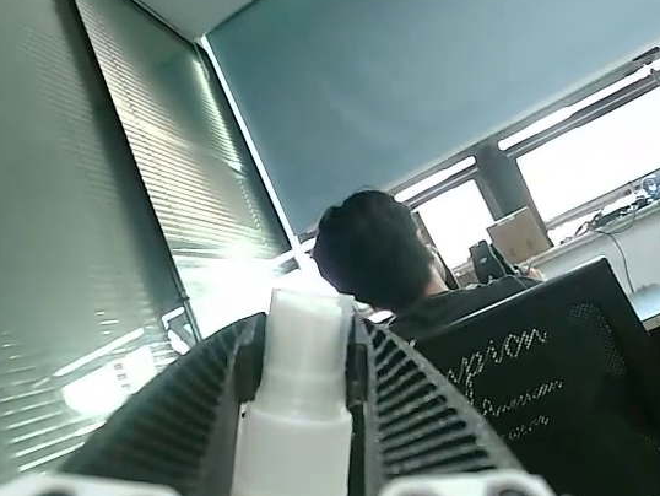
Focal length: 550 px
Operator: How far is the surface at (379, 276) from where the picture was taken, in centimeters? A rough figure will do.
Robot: About 94 centimeters.
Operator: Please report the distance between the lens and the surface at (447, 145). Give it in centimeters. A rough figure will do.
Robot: About 202 centimeters.
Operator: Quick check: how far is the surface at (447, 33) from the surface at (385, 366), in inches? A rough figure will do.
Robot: About 83 inches.
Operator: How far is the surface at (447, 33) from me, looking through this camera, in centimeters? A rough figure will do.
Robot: About 201 centimeters.
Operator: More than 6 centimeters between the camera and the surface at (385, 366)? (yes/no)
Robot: Yes.
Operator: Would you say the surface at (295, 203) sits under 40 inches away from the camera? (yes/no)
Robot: No.
